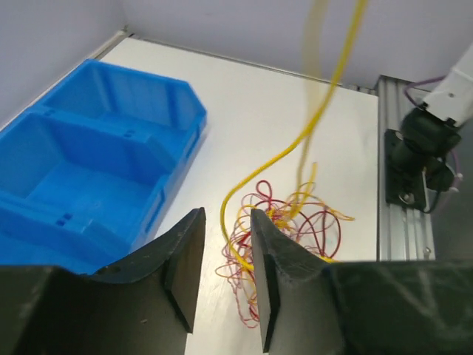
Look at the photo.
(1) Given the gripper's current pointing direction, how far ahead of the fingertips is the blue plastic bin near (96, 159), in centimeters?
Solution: Approximately 25.9 centimeters.
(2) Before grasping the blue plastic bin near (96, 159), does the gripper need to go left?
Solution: Yes.
